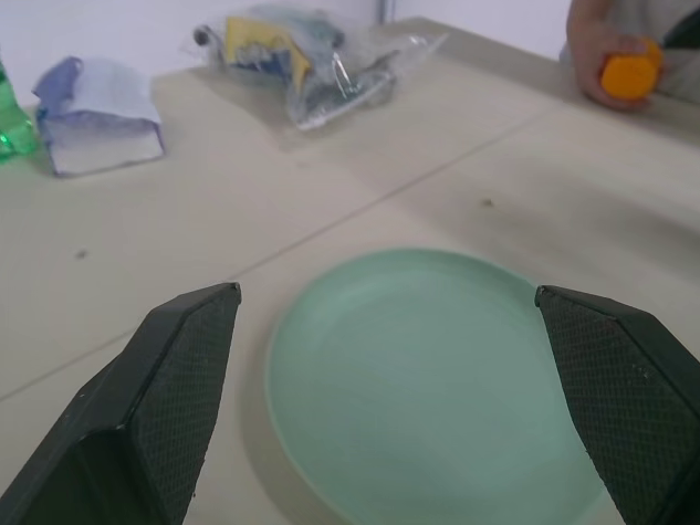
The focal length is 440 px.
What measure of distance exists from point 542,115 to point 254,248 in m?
0.429

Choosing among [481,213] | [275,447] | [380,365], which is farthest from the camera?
[481,213]

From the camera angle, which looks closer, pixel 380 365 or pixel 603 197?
pixel 380 365

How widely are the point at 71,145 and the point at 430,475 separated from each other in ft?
1.460

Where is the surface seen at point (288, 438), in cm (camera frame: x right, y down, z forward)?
(-3.1, 9.0, 22.1)

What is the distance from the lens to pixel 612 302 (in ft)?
0.276

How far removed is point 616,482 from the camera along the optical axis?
0.239ft

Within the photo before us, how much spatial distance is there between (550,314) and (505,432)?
16.2 cm

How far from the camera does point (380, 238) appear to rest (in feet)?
1.180

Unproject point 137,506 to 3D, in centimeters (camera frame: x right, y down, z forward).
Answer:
(-3.0, 3.4, 6.0)

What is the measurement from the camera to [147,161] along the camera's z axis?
1.460 ft

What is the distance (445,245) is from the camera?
0.355 meters

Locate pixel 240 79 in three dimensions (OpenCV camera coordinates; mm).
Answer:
(-146, -245, 580)

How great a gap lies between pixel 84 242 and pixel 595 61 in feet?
2.082

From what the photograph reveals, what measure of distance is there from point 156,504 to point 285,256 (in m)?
0.277

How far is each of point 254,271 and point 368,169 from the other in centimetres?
18.0

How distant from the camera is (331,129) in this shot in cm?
50.5

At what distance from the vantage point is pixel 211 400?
8.4 centimetres

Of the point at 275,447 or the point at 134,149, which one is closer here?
the point at 275,447

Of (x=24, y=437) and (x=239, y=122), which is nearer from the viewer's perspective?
(x=24, y=437)

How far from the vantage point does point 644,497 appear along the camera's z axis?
0.217 feet

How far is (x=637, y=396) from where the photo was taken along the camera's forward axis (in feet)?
0.224

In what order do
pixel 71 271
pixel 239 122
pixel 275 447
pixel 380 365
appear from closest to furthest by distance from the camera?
pixel 275 447 < pixel 380 365 < pixel 71 271 < pixel 239 122
